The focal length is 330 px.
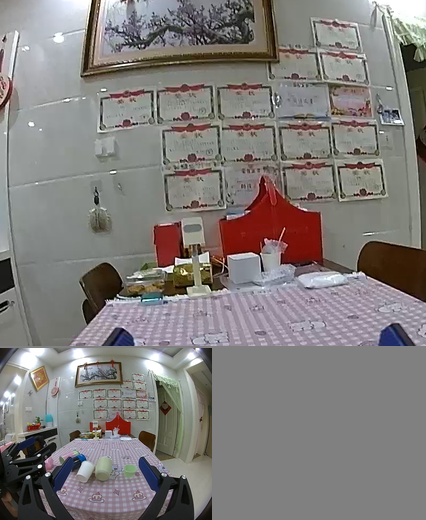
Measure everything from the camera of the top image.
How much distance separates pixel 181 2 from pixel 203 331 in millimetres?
1572

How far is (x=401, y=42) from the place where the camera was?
1619mm

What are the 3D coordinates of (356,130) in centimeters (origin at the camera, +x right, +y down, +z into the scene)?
(71.2, -23.6, 156.3)

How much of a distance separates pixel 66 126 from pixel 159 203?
24.38 inches

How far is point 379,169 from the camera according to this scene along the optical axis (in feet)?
5.077

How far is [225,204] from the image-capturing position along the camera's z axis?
150.5cm

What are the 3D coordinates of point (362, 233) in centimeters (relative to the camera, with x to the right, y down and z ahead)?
(74.2, 28.7, 151.1)

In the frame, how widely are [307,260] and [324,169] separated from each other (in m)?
0.486

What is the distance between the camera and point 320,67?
1591 millimetres

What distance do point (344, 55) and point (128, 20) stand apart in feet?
3.745

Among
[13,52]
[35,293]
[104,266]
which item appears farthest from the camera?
[13,52]

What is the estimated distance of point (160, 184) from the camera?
1.507 meters

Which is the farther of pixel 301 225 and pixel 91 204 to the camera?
pixel 91 204

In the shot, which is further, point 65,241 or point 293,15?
point 293,15

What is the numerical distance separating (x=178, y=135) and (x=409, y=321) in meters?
1.230

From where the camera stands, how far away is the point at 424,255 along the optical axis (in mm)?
857

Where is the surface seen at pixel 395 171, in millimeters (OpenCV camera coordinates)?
(947, -43, 1550)

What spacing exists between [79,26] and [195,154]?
986 millimetres

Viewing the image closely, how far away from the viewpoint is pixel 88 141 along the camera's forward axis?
1518 millimetres

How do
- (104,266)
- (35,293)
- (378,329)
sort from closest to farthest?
(378,329) < (104,266) < (35,293)

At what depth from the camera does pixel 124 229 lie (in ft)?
4.858

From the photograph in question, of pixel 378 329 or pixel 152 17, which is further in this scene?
pixel 152 17

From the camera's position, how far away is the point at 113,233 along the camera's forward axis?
4.848 ft
